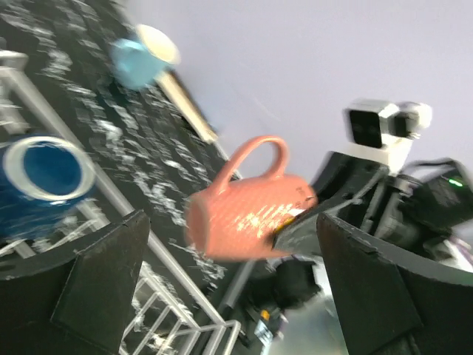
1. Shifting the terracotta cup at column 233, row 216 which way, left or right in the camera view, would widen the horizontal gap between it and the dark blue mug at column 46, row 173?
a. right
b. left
a.
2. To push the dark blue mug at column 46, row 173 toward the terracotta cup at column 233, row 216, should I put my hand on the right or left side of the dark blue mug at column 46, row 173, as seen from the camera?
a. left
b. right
a.
